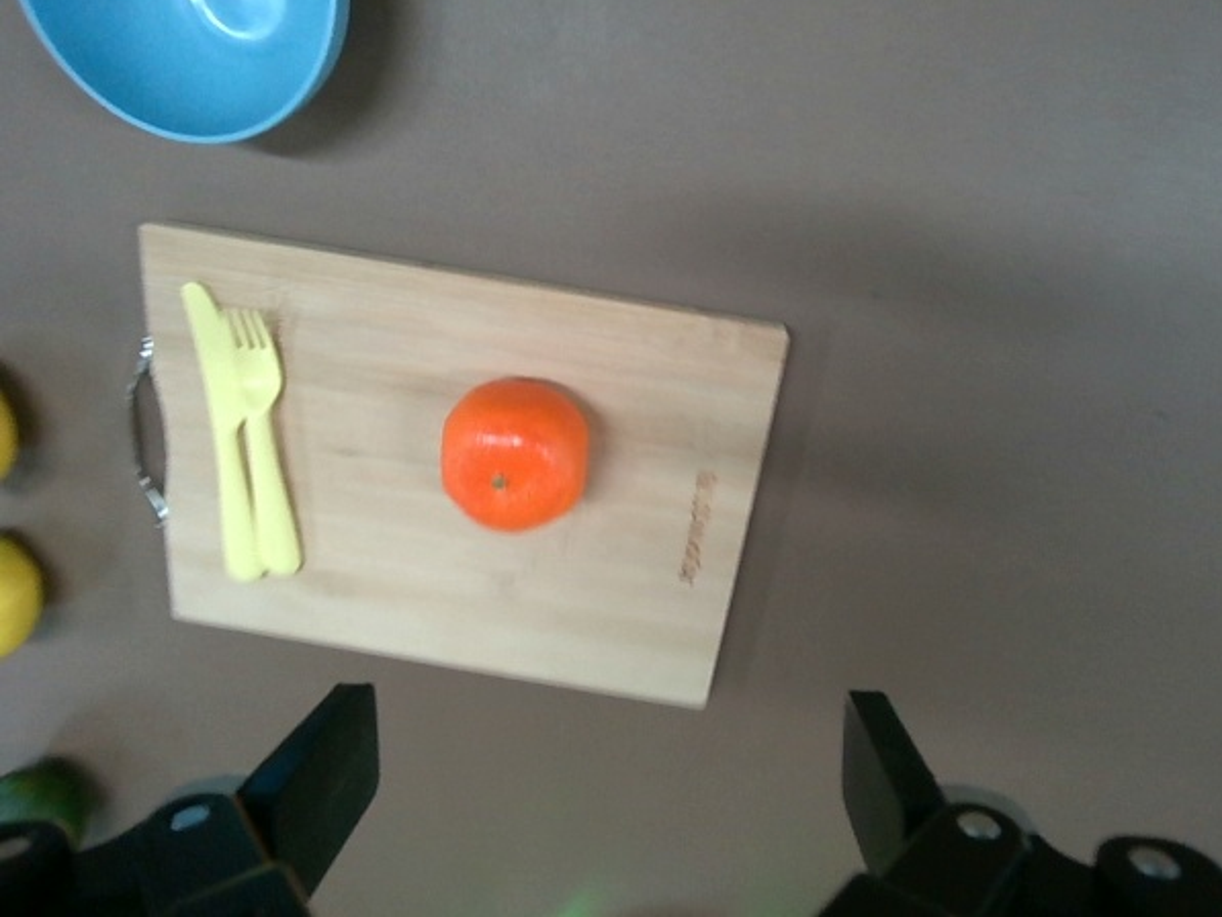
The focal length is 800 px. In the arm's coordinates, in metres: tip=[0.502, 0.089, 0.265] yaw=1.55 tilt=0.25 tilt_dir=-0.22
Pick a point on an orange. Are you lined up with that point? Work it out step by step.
Orange: pixel (516, 437)
Spot straight below the gripper: (666, 386)
Gap right in the picture ≈ -0.068 m
Gap up in the picture ≈ -0.009 m
Picture right, in the arm's axes = (cos(yaw), sin(yaw)) = (cos(1.55), sin(1.55)) = (0.021, 1.000)
Picture up, in the arm's axes = (-sin(yaw), cos(yaw)) = (-1.000, 0.021)
Move = gap right * picture right + gap up * picture up = -0.068 * (0.021, 1.000) + (-0.009) * (-1.000, 0.021) = (0.008, -0.068) m
New position = tip + move = (0.502, 0.089) + (0.008, -0.068) = (0.510, 0.021) m
Length of the move = sqrt(0.008^2 + (-0.068)^2) = 0.068 m
Lined up (within 0.02 m)? 0.068 >= 0.02, so no
